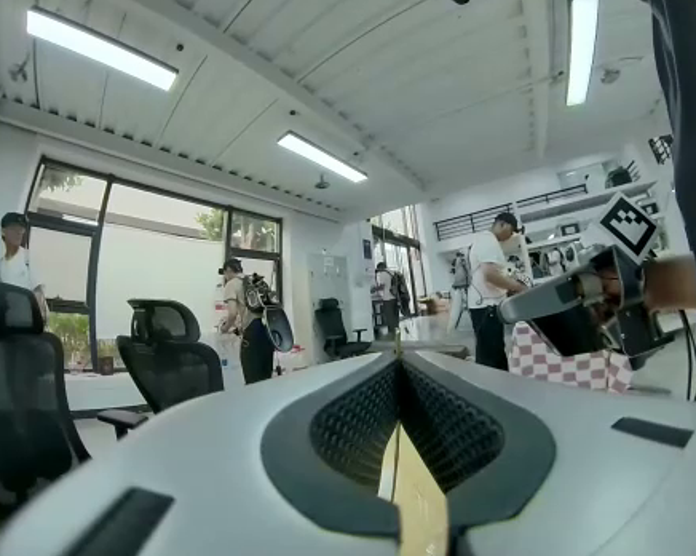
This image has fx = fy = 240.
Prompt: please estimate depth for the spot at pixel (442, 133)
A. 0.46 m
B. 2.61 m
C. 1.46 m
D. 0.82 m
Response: B.

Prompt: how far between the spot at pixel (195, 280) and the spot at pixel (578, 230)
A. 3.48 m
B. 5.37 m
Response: B.

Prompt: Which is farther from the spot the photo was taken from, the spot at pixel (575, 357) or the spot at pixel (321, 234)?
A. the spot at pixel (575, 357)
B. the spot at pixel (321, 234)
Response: B.

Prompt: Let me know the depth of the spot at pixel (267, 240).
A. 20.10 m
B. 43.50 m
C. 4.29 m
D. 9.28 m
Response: C.

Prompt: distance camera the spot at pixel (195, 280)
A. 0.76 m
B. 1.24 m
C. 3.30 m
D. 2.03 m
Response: C.

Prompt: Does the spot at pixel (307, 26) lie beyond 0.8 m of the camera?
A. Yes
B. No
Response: A.

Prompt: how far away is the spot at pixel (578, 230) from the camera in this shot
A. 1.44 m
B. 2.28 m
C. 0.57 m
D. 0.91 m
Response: B.

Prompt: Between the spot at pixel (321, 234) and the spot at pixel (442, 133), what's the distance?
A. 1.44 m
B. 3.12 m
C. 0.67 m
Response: B.

